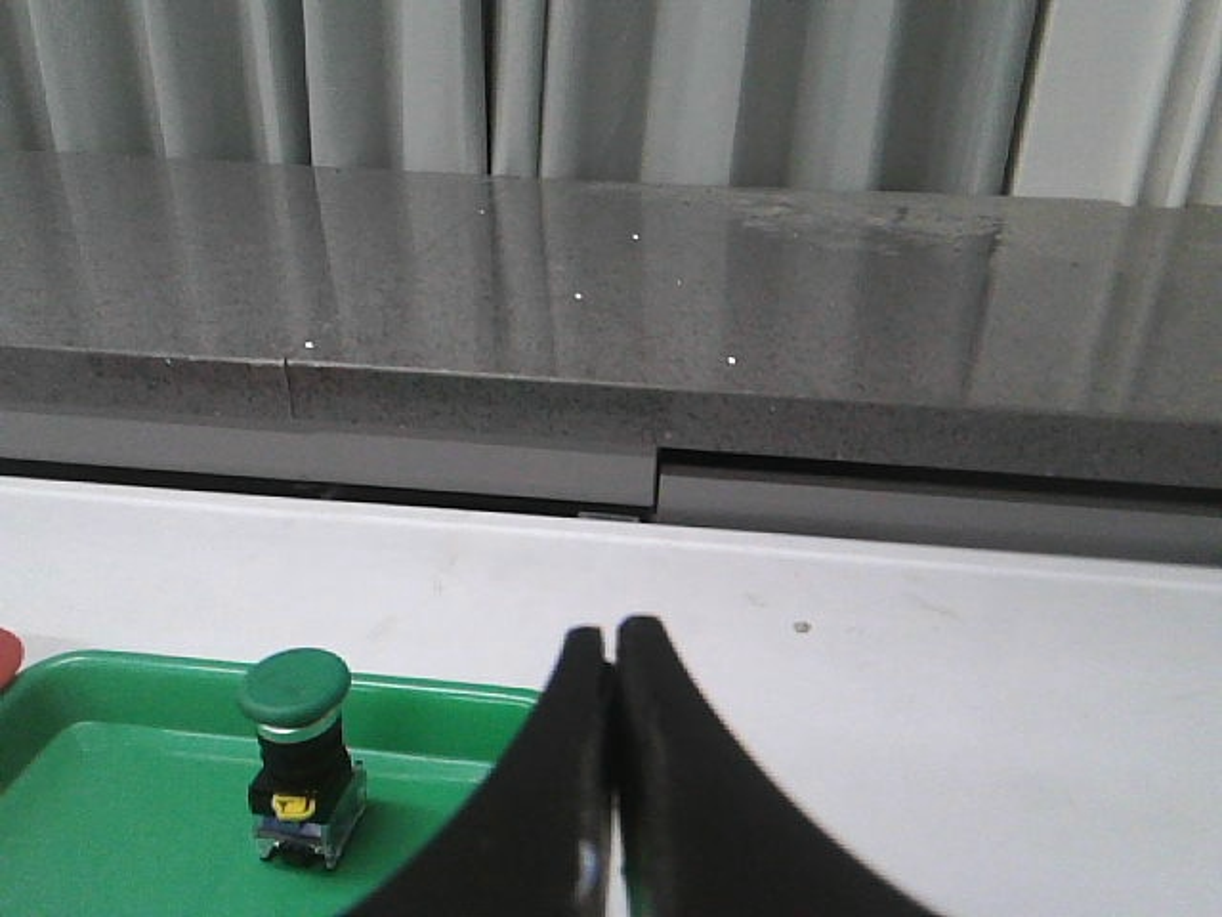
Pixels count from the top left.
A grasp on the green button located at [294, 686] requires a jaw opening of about 4 centimetres.
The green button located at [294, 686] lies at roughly 33 centimetres from the camera.
